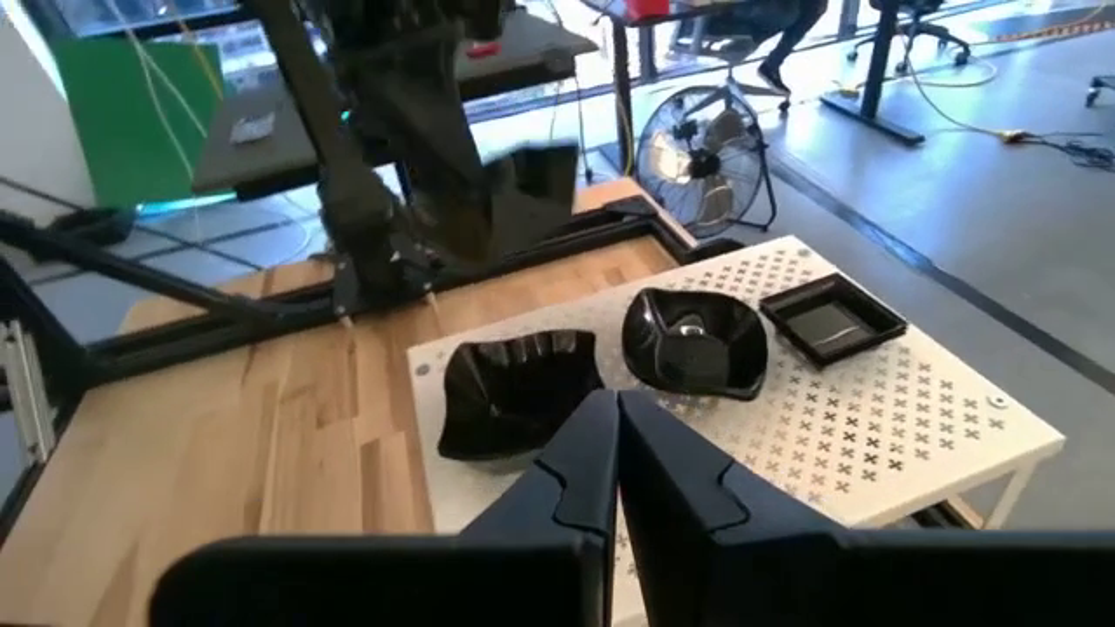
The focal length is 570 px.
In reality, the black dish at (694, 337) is 8.7 cm wide.
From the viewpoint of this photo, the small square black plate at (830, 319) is 36.4 cm away.
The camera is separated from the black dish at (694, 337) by 35.0 cm.
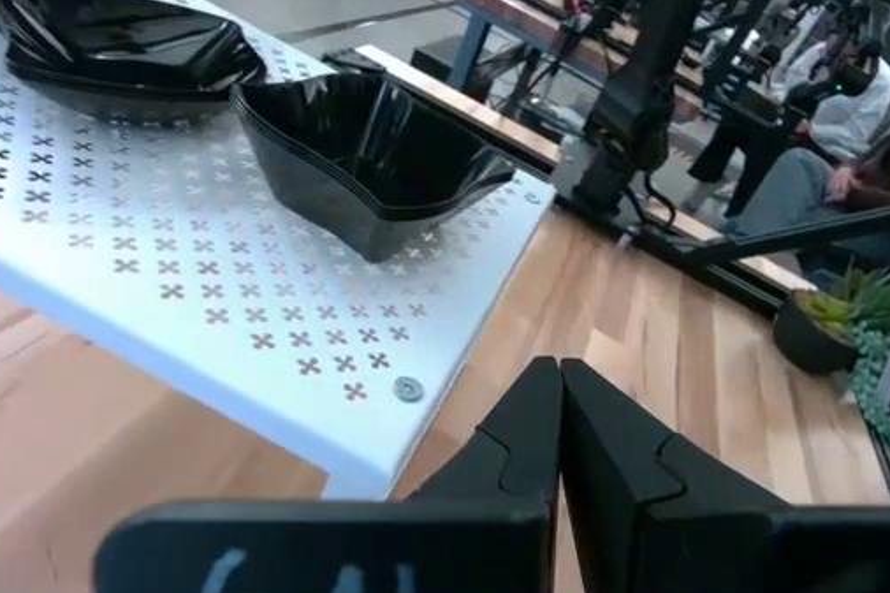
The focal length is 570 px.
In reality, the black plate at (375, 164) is 9.2 cm wide.
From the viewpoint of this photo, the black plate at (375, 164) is 27.2 cm away.
